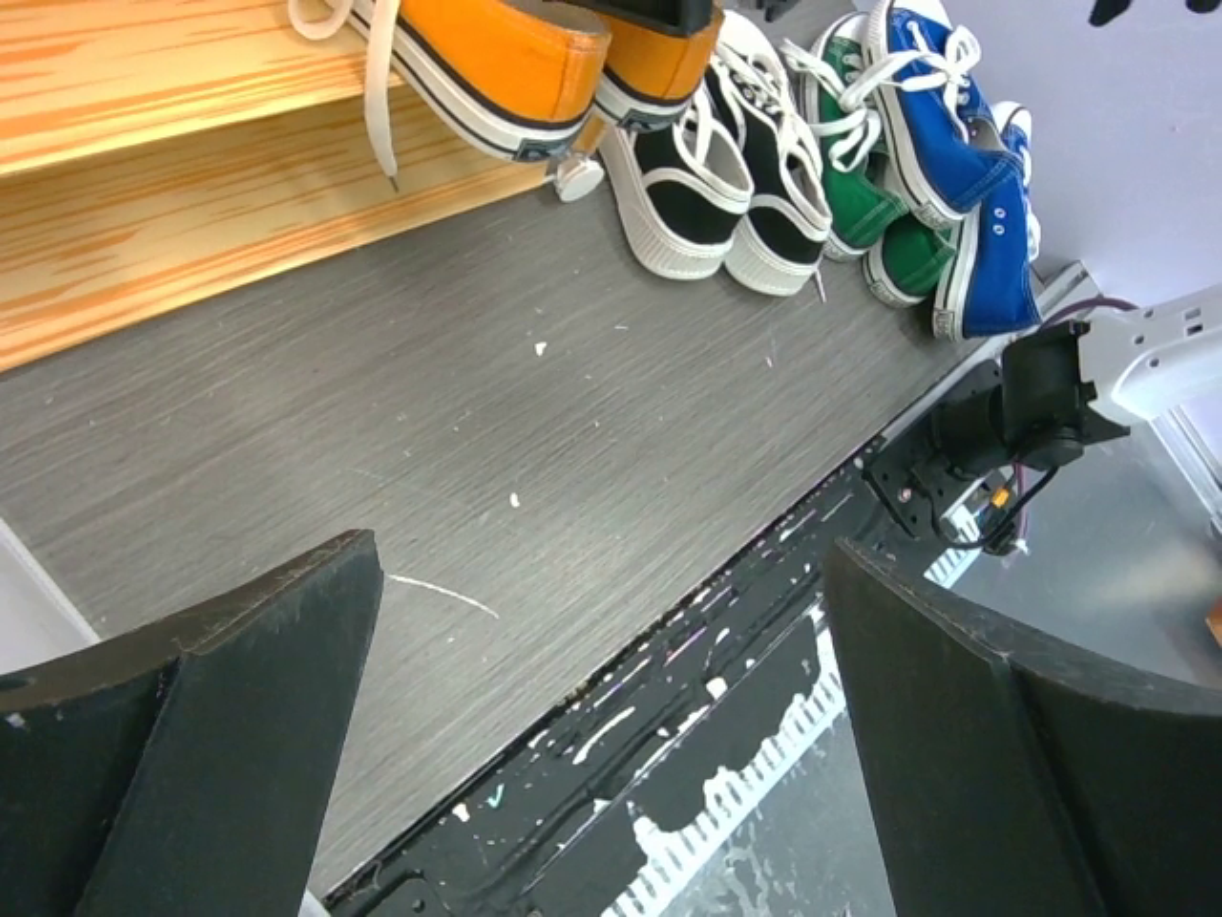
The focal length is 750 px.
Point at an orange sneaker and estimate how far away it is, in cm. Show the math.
Position in the image: (655, 71)
Opposite edges: (607, 61), (704, 71)
Size in the image = sqrt((704 - 607)**2 + (71 - 61)**2) = 98 px
Physical size ~ 3.9 cm
Depth = focal length * physical size / size in the image = 750 * 3.9 / 98 = 29.8 cm
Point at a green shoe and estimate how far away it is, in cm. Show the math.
Position in the image: (905, 266)
Opposite edges: (885, 302), (925, 227)
Size in the image = sqrt((925 - 885)**2 + (302 - 227)**2) = 85 px
Physical size ~ 6.7 cm
Depth = focal length * physical size / size in the image = 750 * 6.7 / 85 = 59.1 cm
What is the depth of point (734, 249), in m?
0.56
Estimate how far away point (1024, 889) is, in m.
0.08
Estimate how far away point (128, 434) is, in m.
0.39
